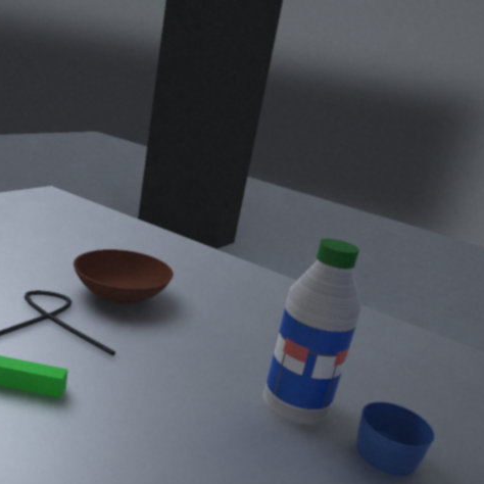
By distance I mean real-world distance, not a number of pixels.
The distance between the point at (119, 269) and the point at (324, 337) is 30.4 cm.
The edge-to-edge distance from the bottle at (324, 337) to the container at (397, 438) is 2.6 cm.
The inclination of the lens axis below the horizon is 18°.
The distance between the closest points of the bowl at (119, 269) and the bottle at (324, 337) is 15.7 cm.
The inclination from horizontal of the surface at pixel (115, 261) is 55°.
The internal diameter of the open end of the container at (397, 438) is 5.2 cm.
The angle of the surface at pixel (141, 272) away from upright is 43°.
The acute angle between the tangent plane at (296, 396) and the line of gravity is 0°.
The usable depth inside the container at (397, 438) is 2.5 cm.
